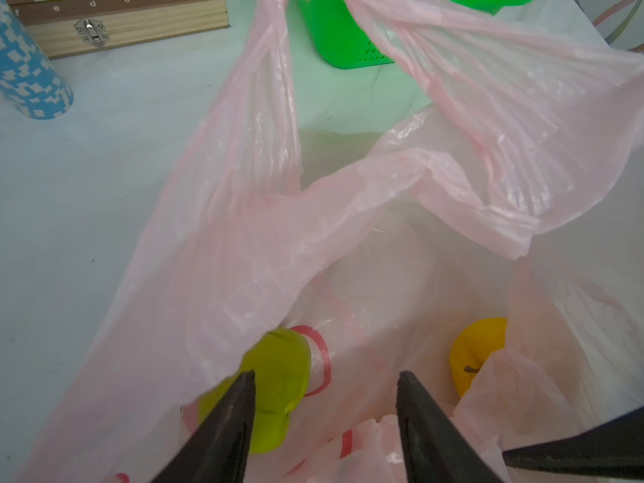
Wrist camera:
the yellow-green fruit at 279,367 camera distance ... 15.9 centimetres
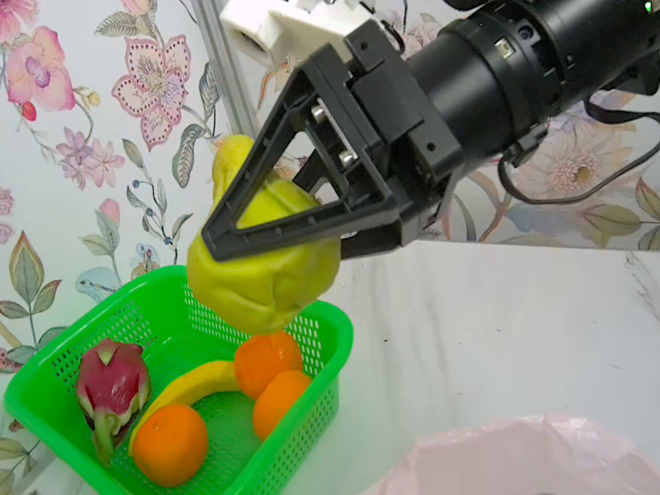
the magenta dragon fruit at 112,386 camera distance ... 54.4 centimetres
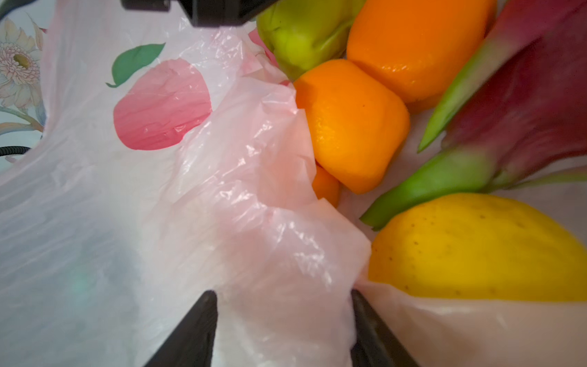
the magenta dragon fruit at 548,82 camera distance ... 8.5 centimetres
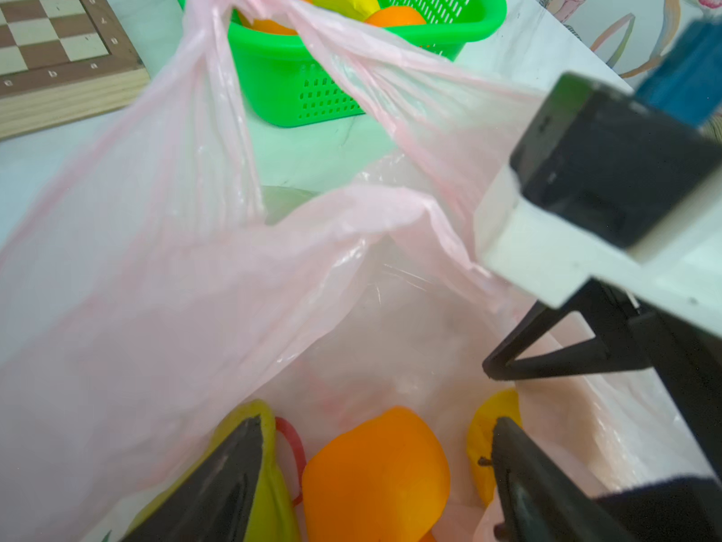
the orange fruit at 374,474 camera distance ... 13.9 centimetres
